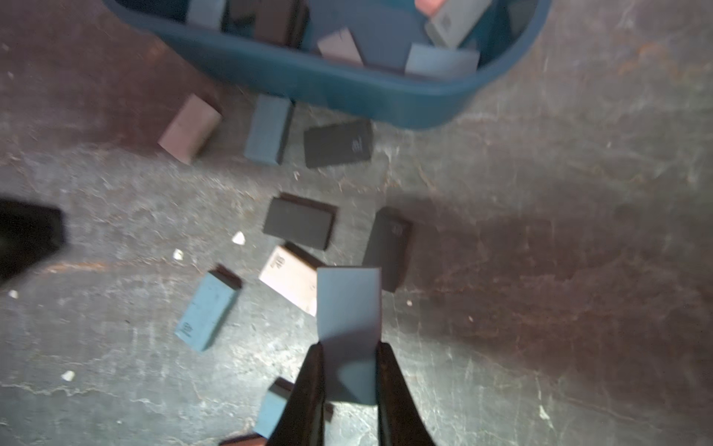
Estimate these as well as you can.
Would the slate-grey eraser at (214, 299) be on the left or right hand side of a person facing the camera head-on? Right
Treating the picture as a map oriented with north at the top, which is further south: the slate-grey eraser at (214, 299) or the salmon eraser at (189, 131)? The slate-grey eraser
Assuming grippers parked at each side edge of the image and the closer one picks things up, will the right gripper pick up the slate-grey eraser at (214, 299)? No
